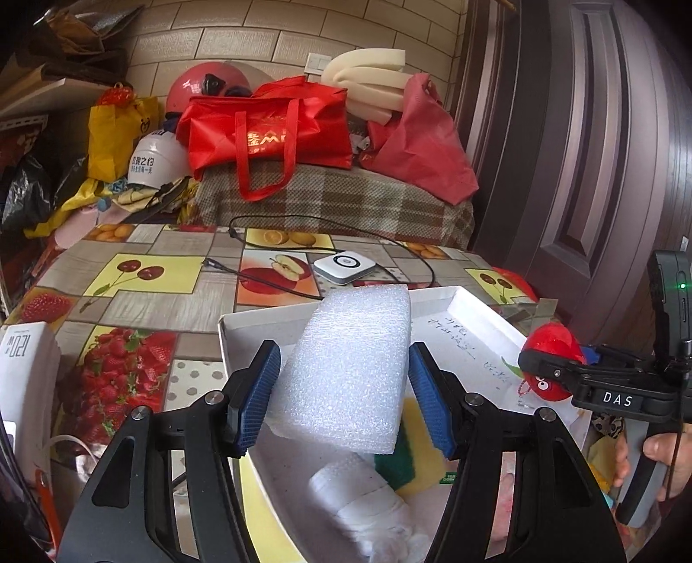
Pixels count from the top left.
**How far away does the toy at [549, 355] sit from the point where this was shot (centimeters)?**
14.2 cm

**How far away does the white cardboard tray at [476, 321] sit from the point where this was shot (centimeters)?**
31.0 cm

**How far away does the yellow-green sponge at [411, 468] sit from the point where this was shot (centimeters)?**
11.3 cm

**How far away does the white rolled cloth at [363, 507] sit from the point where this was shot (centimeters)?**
9.5 cm

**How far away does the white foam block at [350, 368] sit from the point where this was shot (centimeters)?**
10.8 cm

